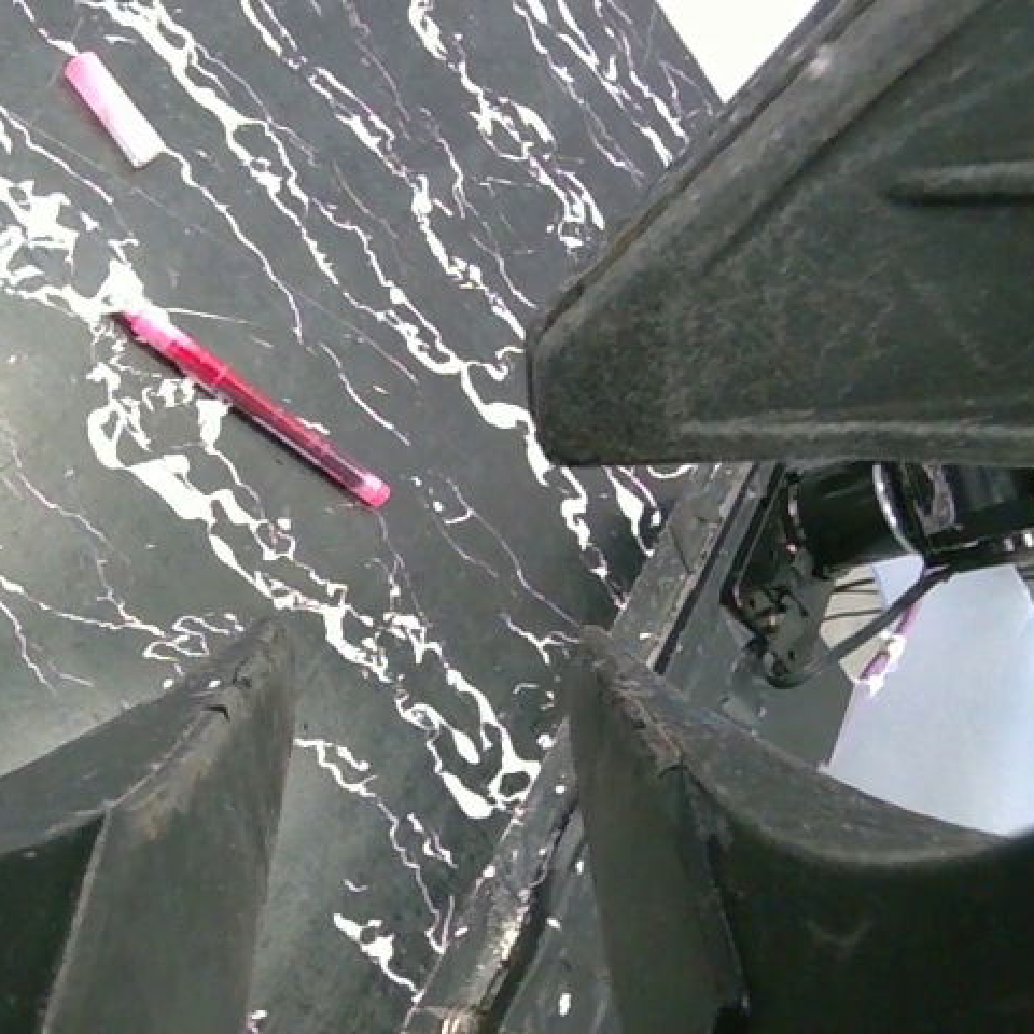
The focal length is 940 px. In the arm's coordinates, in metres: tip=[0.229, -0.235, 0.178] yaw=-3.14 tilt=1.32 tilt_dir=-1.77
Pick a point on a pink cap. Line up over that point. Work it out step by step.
Pink cap: at (87, 76)
Spot straight below the gripper: (427, 636)
Offset right in the image ≈ -0.034 m
Offset up in the image ≈ 0.230 m
Image right, in the arm's axes = (cos(yaw), sin(yaw)) = (cos(-3.14), sin(-3.14)) = (-1.000, -0.002)
Image up, in the arm's axes = (-sin(yaw), cos(yaw)) = (0.002, -1.000)
Move = offset right × image right + offset up × image up = -0.034 × (-1.000, -0.002) + 0.230 × (0.002, -1.000) = (0.034, -0.230) m
New position = tip + move = (0.229, -0.235) + (0.034, -0.230) = (0.263, -0.465) m
Length of the move = √(0.034² + (-0.230)²) = 0.232 m
Lined up before moving (within 0.02 m)? 0.232 ≥ 0.02, so no
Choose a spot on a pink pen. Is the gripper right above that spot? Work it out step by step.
Pink pen: at (158, 332)
Spot straight below the gripper: (427, 636)
Offset right in the image ≈ 0.004 m
Offset up in the image ≈ 0.138 m
Image right, in the arm's axes = (cos(yaw), sin(yaw)) = (cos(-3.14), sin(-3.14)) = (-1.000, -0.002)
Image up, in the arm's axes = (-sin(yaw), cos(yaw)) = (0.002, -1.000)
Move = offset right × image right + offset up × image up = 0.004 × (-1.000, -0.002) + 0.138 × (0.002, -1.000) = (-0.004, -0.138) m
New position = tip + move = (0.229, -0.235) + (-0.004, -0.138) = (0.225, -0.373) m
Length of the move = √((-0.004)² + (-0.138)²) = 0.138 m
Lined up (within 0.02 m)? 0.138 ≥ 0.02, so no
